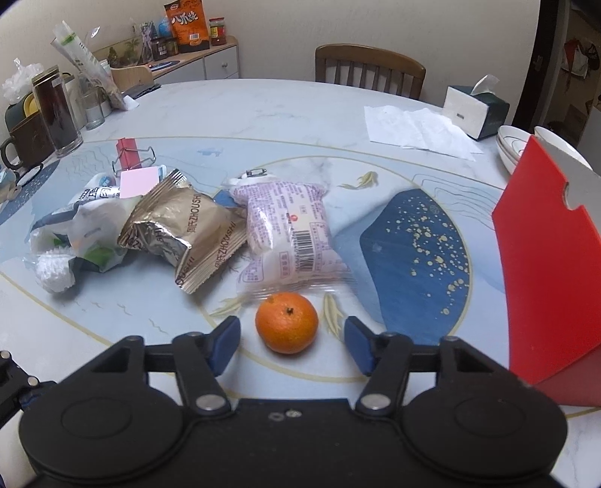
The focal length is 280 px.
Point <203, 61> appears at a camera distance of 0.790m.
The distance from the camera to point <62, 292> comes out to 0.188m.
The z-distance from the camera to point <222, 287> is 0.198m.
From the viewpoint of this photo, point <305, 278> is 0.187m away.
